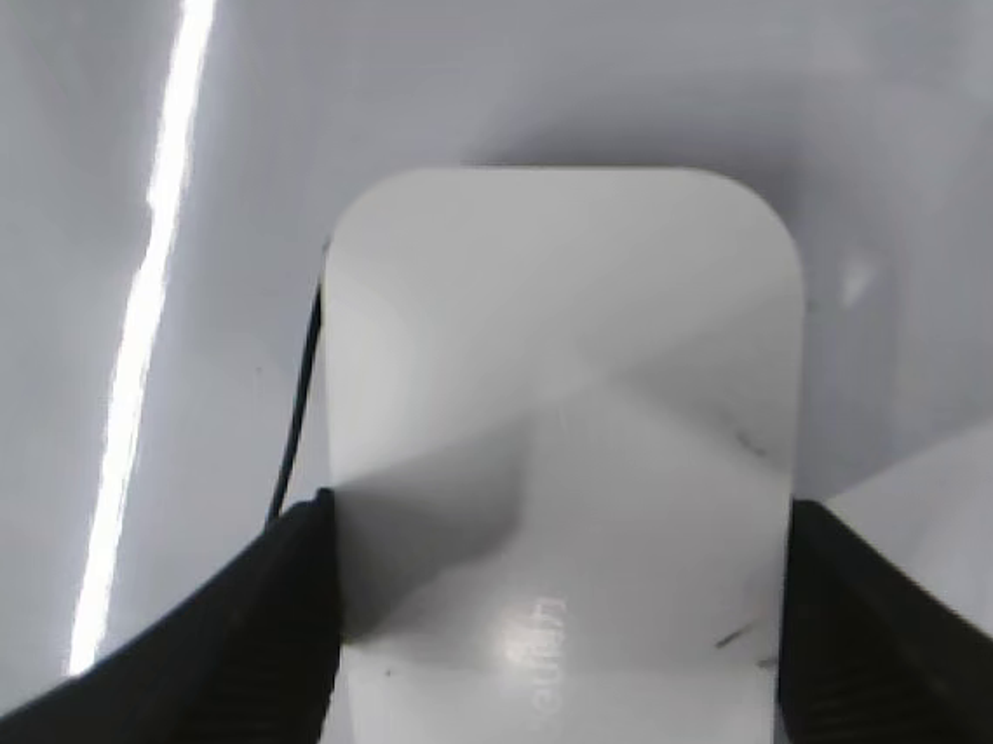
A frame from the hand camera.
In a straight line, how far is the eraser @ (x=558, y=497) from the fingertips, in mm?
18
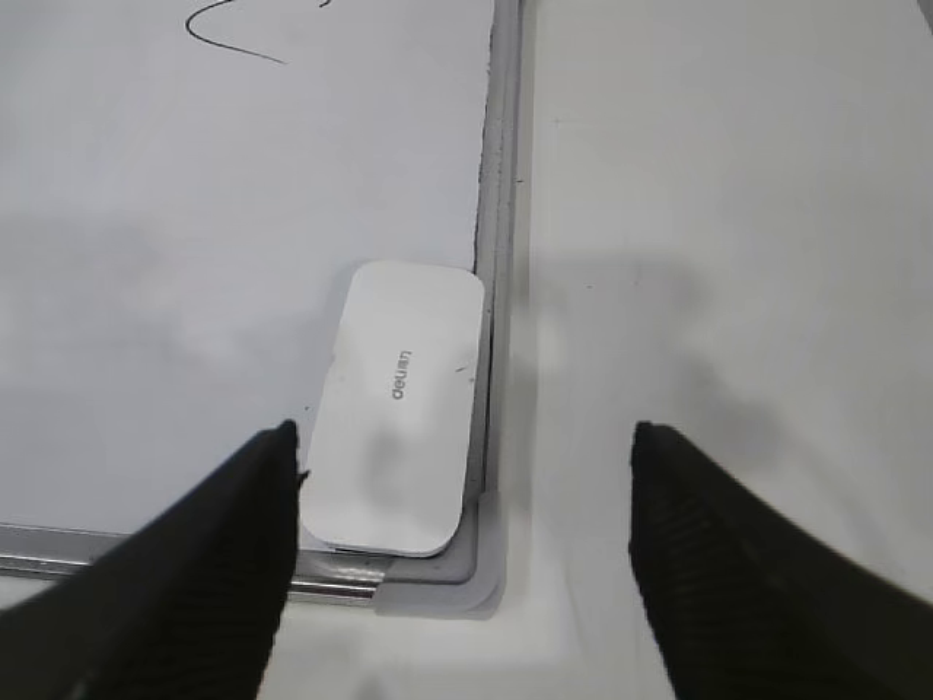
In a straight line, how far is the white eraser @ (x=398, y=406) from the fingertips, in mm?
165
